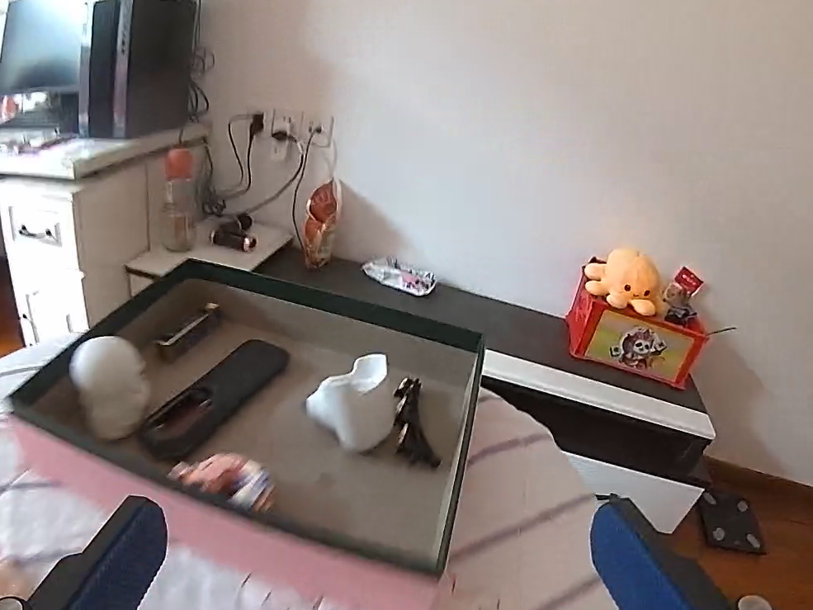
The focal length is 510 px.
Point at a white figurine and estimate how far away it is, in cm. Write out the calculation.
Position in the image: (354, 409)
Endpoints: (331, 433), (388, 373)
Span in pixels = √((388 - 331)² + (433 - 373)²) = 83 px
Real span ≈ 5.6 cm
Distance = focal length · real span / span in pixels = 510 · 5.6 / 83 = 34.4 cm
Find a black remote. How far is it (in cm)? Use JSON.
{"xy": [220, 397], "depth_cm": 35.7}
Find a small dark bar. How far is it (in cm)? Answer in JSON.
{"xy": [187, 327], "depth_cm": 41.5}
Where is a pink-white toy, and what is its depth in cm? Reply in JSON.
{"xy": [248, 483], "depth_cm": 28.9}
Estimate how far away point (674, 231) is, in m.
1.141
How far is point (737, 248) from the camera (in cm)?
110.2
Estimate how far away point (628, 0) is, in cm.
88.6
